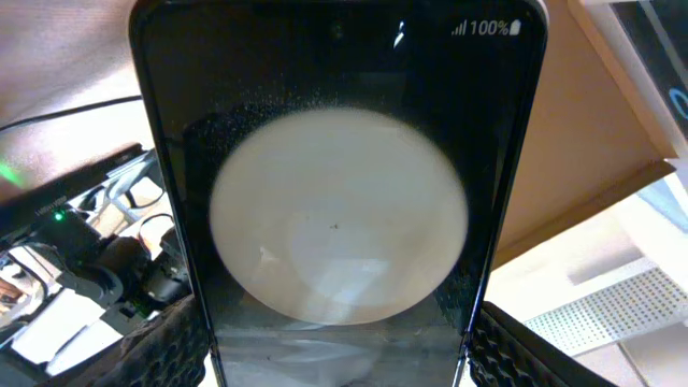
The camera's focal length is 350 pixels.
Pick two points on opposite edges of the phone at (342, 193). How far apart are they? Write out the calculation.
Real size ≈ 7.3 cm
Edges: (170, 193), (509, 193)
Apparent size = 509 - 170 = 339 px
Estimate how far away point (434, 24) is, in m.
0.06
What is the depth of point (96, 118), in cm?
38.0
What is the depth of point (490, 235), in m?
0.08
